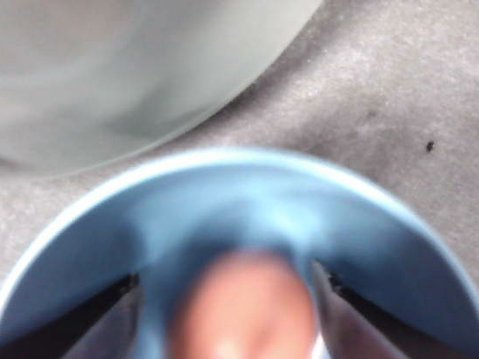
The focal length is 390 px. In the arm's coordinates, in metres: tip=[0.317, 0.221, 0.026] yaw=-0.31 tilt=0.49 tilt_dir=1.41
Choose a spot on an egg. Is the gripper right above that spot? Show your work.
Egg: at (237, 334)
Going straight down, the gripper lands at: (230, 283)
Gap right in the picture ~ 0.004 m
Gap up in the picture ~ -0.012 m
Picture right, in the arm's axes = (cos(yaw), sin(yaw)) = (cos(-0.31), sin(-0.31)) = (0.952, -0.305)
Picture up, in the arm's axes = (-sin(yaw), cos(yaw)) = (0.305, 0.952)
Move = gap right * picture right + gap up * picture up = 0.004 * (0.952, -0.305) + (-0.012) * (0.305, 0.952) = (0.000, -0.013) m
New position = tip + move = (0.317, 0.221) + (0.000, -0.013) = (0.317, 0.208) m
Length of the move = sqrt(0.000**2 + (-0.013)**2) = 0.013 m
Lined up (within 0.02 m)? 0.013 < 0.02, so yes
